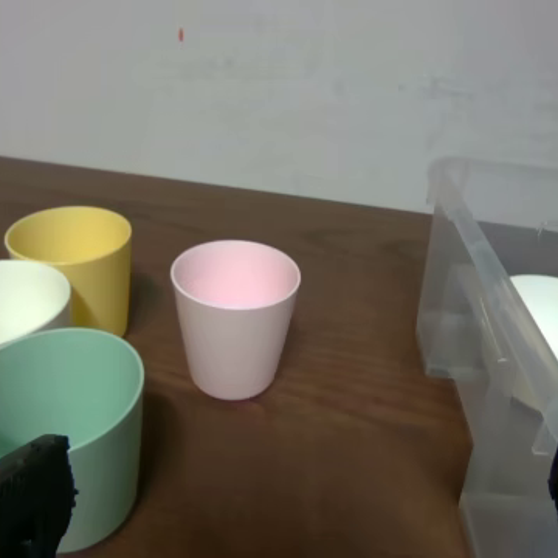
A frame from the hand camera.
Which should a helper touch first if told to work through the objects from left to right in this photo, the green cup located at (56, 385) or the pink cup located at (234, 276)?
the green cup
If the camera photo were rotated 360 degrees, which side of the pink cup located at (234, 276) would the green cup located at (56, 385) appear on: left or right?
left
